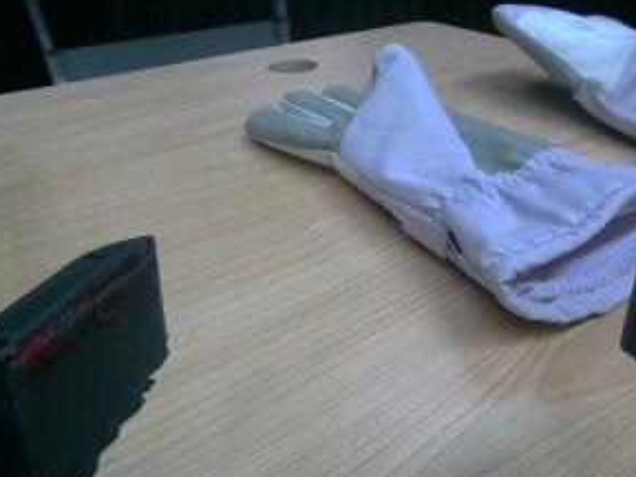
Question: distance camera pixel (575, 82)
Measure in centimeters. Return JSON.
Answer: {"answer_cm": 31.5}

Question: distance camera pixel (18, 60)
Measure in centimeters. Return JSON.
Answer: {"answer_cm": 116.3}

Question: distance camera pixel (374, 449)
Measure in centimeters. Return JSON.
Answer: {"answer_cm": 13.9}

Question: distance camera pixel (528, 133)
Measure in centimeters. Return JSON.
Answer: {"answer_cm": 31.9}

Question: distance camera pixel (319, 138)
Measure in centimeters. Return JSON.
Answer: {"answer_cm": 26.9}

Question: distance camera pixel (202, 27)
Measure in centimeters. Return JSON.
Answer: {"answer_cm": 121.9}

